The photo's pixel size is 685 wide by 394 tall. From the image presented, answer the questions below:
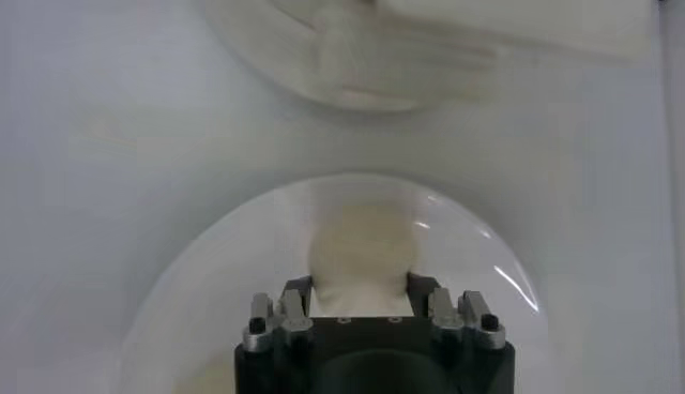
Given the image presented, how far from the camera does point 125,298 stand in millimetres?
238

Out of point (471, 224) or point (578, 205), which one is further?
point (578, 205)

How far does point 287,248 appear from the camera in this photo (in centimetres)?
25.0

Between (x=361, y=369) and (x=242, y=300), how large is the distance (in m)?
0.139

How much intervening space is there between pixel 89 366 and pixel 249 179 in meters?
0.162

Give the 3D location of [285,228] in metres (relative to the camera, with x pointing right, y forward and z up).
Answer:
(-0.042, 0.246, -0.017)

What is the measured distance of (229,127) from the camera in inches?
10.28

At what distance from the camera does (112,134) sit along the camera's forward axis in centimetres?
24.5

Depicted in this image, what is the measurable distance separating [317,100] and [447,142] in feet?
0.374

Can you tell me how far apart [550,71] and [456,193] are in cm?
15.2

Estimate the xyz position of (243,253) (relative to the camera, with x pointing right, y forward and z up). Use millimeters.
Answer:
(-69, 241, -34)

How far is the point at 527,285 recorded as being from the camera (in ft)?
0.908

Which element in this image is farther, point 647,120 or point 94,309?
point 647,120

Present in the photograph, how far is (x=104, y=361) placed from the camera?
23.2 centimetres

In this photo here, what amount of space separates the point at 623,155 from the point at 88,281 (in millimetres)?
458

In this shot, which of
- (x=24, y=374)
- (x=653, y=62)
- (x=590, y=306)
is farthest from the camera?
(x=653, y=62)

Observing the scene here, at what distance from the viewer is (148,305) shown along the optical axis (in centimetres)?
22.1

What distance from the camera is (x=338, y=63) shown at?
278mm

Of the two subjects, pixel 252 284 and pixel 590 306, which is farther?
pixel 590 306

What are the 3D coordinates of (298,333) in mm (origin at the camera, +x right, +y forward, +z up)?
(-20, 148, -55)

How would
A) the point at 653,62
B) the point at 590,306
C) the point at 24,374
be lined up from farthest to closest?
the point at 653,62 > the point at 590,306 > the point at 24,374

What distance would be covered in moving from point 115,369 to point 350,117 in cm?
24.4

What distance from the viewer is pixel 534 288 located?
281 millimetres
